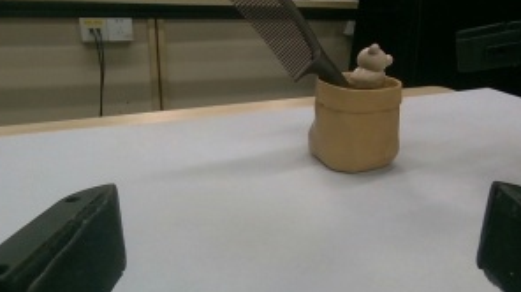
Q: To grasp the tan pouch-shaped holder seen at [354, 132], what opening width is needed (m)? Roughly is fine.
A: 0.08
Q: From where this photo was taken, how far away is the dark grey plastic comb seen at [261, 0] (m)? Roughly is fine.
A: 0.31
